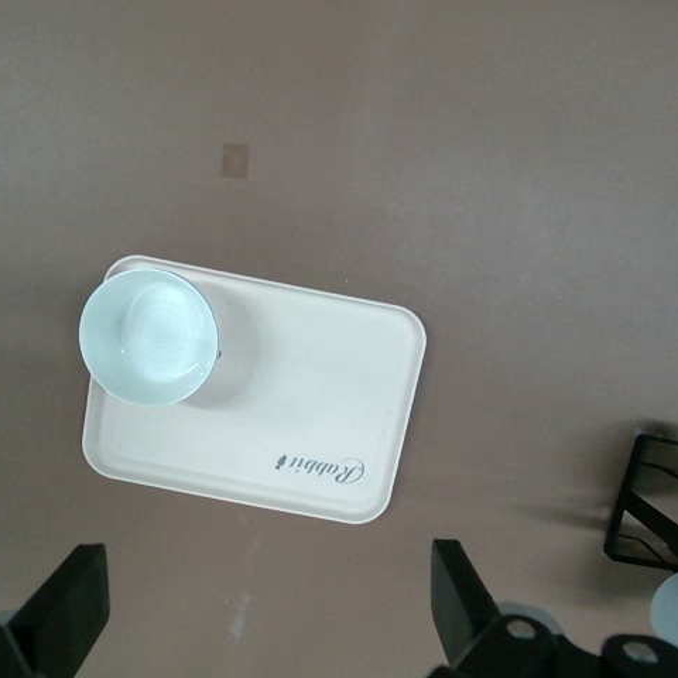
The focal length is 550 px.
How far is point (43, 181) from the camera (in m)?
0.504
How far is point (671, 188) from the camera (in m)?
0.496
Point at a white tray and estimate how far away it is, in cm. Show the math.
Pixel: (294, 427)
Edges: (228, 501), (271, 283)
Span in the image = sqrt((271 - 228)^2 + (501 - 283)^2) = 222 px
True span ≈ 22.1 cm
Distance = focal length * true span / span in the image = 550 * 22.1 / 222 = 54.8 cm
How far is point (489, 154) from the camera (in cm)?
49.4
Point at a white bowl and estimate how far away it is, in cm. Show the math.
Pixel: (147, 324)
Edges: (79, 337), (218, 337)
Span in the image = 218 - 79 = 139 px
True span ≈ 11.7 cm
Distance = focal length * true span / span in the image = 550 * 11.7 / 139 = 46.3 cm
